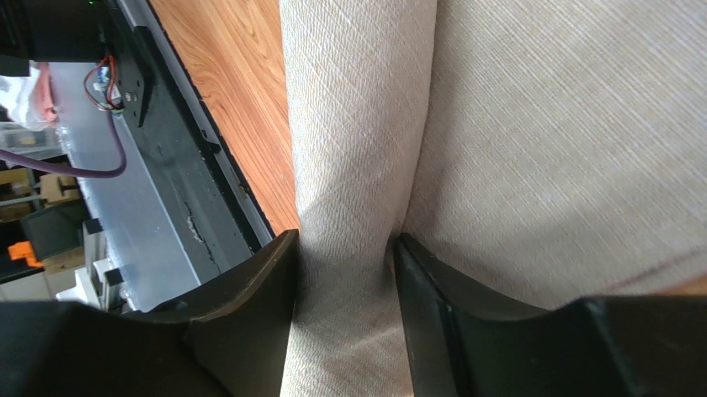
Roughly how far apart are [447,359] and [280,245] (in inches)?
2.72

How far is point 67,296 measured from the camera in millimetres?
854

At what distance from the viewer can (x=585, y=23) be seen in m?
0.091

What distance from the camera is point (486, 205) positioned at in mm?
123

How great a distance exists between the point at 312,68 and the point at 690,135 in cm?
10.1

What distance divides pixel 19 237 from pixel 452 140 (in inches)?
181.18

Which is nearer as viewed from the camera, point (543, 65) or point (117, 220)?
point (543, 65)

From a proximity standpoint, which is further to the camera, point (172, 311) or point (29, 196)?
point (29, 196)

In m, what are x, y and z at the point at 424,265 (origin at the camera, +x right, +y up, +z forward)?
(0.022, -0.020, 0.103)

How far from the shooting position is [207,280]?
32.6 cm

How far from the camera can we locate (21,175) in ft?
12.153

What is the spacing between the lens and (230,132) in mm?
240

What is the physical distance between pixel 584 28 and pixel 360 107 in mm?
63

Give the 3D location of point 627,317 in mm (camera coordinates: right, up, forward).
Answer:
(26, -11, 33)

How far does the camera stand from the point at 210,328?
0.056m

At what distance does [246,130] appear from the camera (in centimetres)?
22.4

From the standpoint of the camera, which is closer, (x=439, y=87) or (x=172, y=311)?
(x=172, y=311)

